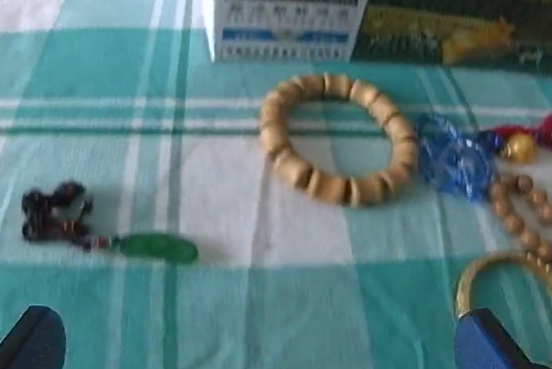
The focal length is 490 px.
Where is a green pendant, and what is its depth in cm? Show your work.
Pixel: (139, 245)
Edge pixels: (112, 239), (198, 253)
Span in the image = √((198 - 112)² + (253 - 239)²) = 87 px
Physical span ≈ 3.7 cm
Depth = focal length × physical span / span in the image = 490 × 3.7 / 87 = 20.8 cm
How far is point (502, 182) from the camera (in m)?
0.239
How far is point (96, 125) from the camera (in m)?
0.246
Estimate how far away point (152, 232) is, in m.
0.201
